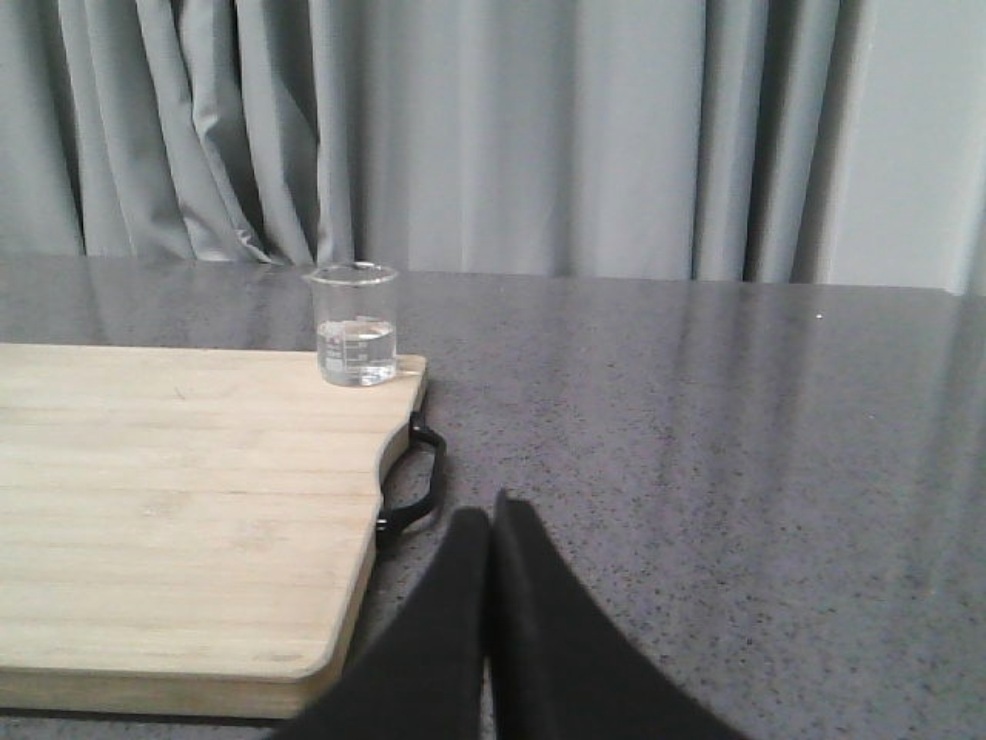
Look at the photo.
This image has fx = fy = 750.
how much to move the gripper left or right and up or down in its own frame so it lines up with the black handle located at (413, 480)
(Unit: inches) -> Go 1.5 inches to the left and 4.3 inches down.
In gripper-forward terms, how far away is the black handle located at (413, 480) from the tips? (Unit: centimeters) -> Around 21.4 centimeters to go.
